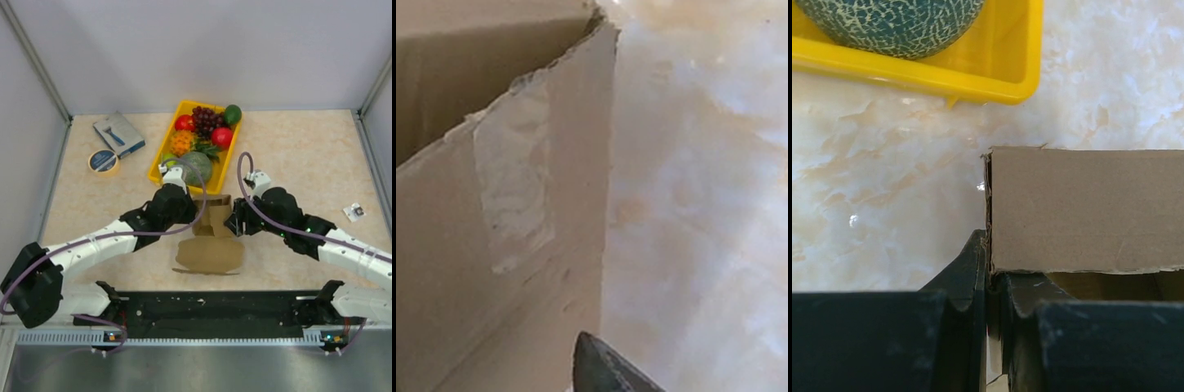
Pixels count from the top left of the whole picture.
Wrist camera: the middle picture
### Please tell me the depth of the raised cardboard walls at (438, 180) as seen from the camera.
10.3 centimeters or so.

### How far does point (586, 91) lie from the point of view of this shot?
About 12.7 centimeters from the camera.

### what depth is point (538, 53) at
11.8 centimeters or so.

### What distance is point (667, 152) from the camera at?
Looks like 28.2 centimeters.

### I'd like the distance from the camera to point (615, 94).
Close to 29.1 centimeters.

